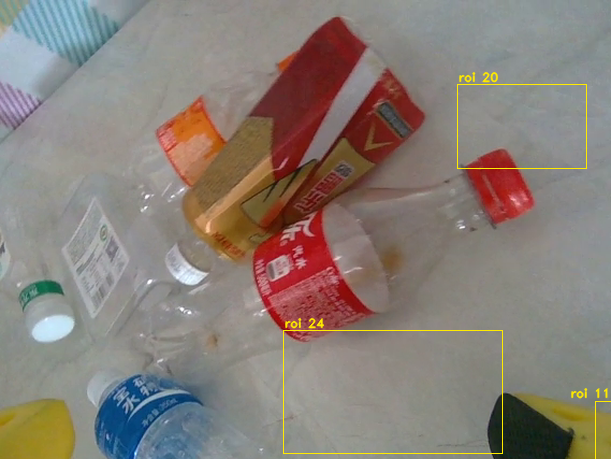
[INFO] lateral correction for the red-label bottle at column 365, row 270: right
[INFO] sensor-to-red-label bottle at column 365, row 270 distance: 8 inches
